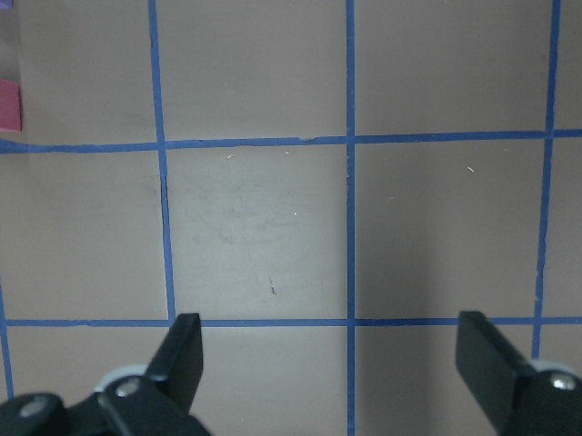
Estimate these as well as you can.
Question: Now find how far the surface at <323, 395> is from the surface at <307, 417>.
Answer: 0.039 m

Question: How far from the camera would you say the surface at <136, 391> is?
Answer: 0.097 m

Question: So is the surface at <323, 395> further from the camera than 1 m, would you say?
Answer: no

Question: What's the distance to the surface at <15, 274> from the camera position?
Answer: 0.574 m

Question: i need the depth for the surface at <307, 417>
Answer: 0.582 m

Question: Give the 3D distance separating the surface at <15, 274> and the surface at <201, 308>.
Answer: 0.257 m

